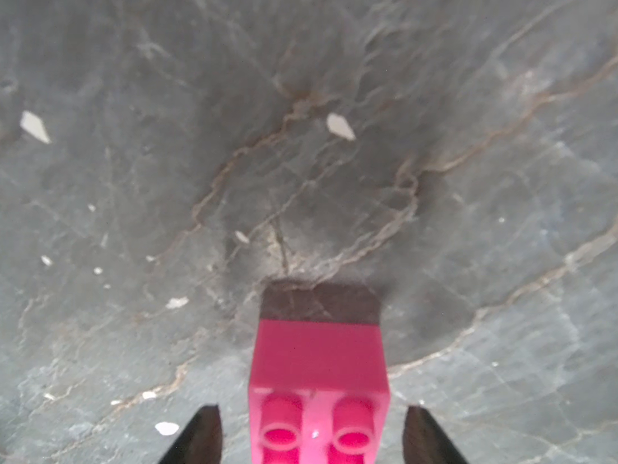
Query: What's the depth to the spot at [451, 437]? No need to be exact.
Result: approximately 129 mm
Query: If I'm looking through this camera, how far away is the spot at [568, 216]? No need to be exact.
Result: approximately 81 mm
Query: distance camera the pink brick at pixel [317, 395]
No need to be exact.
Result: approximately 85 mm
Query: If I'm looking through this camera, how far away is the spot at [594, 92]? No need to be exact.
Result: approximately 66 mm
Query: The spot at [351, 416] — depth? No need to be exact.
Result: approximately 85 mm
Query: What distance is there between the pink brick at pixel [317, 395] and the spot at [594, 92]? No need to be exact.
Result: approximately 78 mm
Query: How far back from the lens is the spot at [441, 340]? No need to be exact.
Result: approximately 103 mm
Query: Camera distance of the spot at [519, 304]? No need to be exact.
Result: approximately 95 mm
